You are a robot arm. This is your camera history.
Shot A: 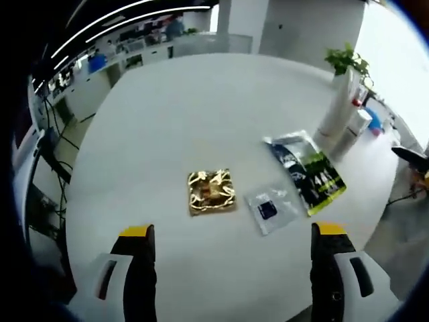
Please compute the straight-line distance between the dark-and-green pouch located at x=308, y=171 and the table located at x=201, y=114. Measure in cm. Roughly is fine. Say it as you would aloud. Twenty-four centimetres.
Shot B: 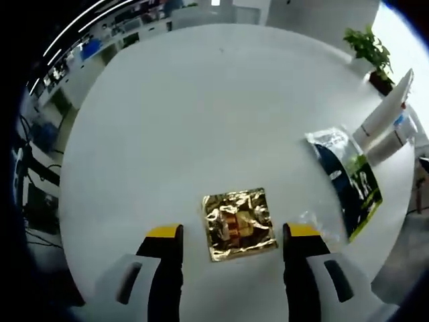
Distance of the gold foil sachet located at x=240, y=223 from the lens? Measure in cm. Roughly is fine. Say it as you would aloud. Thirteen centimetres.
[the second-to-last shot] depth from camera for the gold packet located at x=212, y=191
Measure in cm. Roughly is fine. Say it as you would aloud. Nineteen centimetres.
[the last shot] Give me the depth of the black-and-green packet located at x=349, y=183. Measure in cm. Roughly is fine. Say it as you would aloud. Fourteen centimetres.
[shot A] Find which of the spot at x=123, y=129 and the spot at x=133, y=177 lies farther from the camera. The spot at x=123, y=129.
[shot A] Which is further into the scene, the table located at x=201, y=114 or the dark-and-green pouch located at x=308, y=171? The table.
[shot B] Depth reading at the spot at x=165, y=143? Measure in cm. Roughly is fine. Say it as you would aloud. Sixteen centimetres.
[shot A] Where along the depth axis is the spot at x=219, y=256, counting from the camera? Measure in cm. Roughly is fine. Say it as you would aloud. Fourteen centimetres.
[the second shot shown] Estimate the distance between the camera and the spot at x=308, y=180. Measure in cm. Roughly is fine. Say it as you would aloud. Fourteen centimetres.
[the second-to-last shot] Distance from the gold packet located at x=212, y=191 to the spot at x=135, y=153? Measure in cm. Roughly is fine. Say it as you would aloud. Sixteen centimetres.
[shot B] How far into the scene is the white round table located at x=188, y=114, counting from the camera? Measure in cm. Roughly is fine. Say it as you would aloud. Eighteen centimetres.
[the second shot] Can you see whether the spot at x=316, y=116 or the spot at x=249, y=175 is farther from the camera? The spot at x=316, y=116.
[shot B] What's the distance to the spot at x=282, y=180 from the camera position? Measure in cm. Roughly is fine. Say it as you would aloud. Fourteen centimetres.
